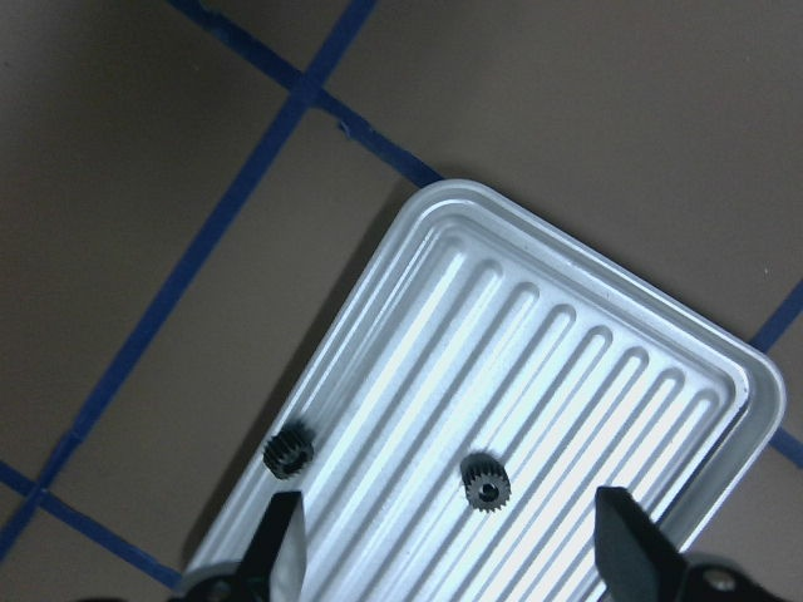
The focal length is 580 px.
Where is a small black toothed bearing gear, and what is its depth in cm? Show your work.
Position in the image: (289, 450)
Edge pixels: (269, 468), (310, 432)
Size in the image = sqrt((310 - 269)**2 + (468 - 432)**2) = 55 px
True size ~ 2.5 cm
Depth = focal length * true size / size in the image = 580 * 2.5 / 55 = 26.4 cm
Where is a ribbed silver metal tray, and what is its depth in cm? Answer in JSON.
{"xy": [483, 335], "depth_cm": 27.2}
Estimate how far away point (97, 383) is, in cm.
28.3
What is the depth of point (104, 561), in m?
0.299
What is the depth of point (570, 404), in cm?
27.7
